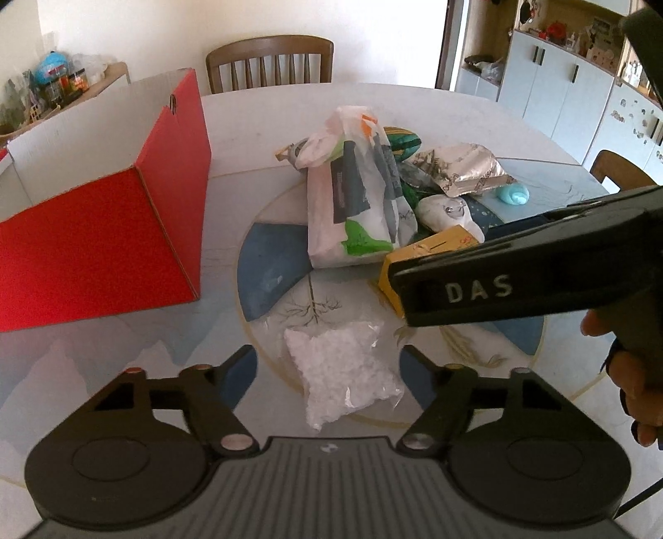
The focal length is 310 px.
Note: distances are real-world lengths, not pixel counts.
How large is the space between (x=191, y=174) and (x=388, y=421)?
0.222 metres

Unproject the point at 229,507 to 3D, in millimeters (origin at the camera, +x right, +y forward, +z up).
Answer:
(-17, 40, -39)

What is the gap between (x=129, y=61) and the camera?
0.755m

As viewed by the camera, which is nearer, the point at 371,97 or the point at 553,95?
the point at 371,97

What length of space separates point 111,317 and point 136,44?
1.147m

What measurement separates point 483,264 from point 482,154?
22.2cm

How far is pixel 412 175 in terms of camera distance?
0.817 feet

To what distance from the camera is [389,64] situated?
3.457 feet

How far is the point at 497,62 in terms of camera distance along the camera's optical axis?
6.270 feet

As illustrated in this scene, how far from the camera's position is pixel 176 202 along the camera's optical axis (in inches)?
6.84

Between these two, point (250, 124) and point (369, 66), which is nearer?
point (250, 124)

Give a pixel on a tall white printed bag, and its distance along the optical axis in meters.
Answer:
[356, 195], 0.182 meters

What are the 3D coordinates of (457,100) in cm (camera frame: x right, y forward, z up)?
(24.5, 48.4, 33.4)

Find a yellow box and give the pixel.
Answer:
(430, 248)

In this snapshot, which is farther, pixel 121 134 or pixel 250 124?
pixel 250 124

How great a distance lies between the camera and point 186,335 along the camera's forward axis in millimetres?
180

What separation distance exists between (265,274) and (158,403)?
5.50 inches

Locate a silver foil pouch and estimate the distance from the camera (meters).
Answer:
(464, 168), 0.244 meters

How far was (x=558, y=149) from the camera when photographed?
0.406 meters

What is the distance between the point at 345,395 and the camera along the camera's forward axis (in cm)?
14.9

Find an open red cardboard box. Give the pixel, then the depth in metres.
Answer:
(108, 232), 0.131 metres
